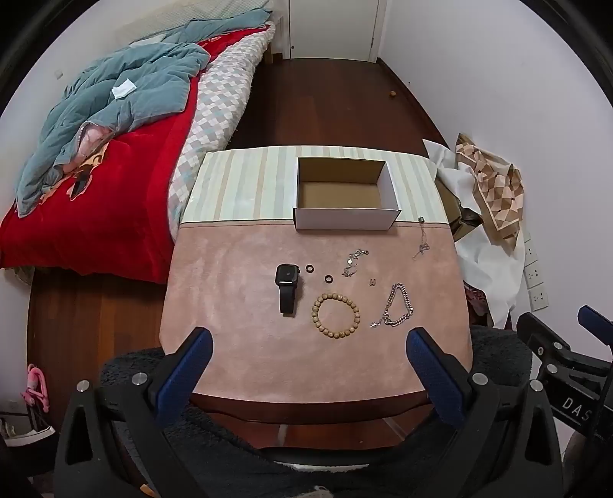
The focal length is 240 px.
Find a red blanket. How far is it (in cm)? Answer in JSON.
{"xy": [111, 229], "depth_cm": 42.5}
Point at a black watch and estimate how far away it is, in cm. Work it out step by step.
Location: (286, 277)
Edges: (281, 313), (288, 264)
Size in pixels = √((288 - 281)² + (313 - 264)²) = 49 px
Physical size ≈ 7.6 cm
Distance = focal length · physical size / size in pixels = 240 · 7.6 / 49 = 37.2 cm
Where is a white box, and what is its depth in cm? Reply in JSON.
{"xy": [339, 192], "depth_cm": 46.8}
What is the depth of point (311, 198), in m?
0.462
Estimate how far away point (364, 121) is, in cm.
125.7
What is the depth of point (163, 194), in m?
0.413
